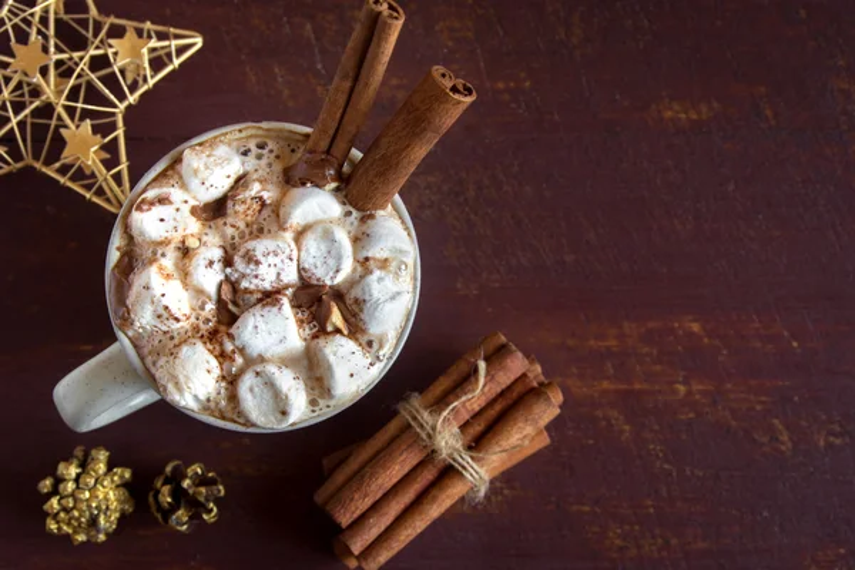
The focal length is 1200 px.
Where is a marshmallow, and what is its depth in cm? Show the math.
Location: (268, 329)
Edge pixels: (235, 341), (295, 321)
Size in pixels = sqrt((295 - 235)**2 + (341 - 321)**2) = 63 px
Real size ~ 1.8 cm
Depth = focal length * real size / size in pixels = 1200 * 1.8 / 63 = 34.3 cm
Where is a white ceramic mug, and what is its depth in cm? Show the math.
Location: (123, 362)
Edge pixels: (60, 413), (396, 197)
Size in pixels = sqrt((396 - 60)**2 + (413 - 197)**2) = 399 px
Real size ~ 11.9 cm
Depth = focal length * real size / size in pixels = 1200 * 11.9 / 399 = 35.8 cm
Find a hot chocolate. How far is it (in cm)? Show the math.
Location: (258, 284)
Edge pixels: (133, 207), (381, 361)
Size in pixels = sqrt((381 - 133)**2 + (361 - 207)**2) = 292 px
Real size ~ 8.3 cm
Depth = focal length * real size / size in pixels = 1200 * 8.3 / 292 = 34.1 cm
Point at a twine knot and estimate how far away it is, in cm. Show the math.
Location: (449, 435)
Edge pixels: (416, 394), (478, 500)
Size in pixels = sqrt((478 - 416)**2 + (500 - 394)**2) = 123 px
Real size ~ 4.0 cm
Depth = focal length * real size / size in pixels = 1200 * 4.0 / 123 = 39.0 cm
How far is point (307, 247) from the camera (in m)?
0.336
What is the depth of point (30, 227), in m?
0.414
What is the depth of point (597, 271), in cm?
42.3
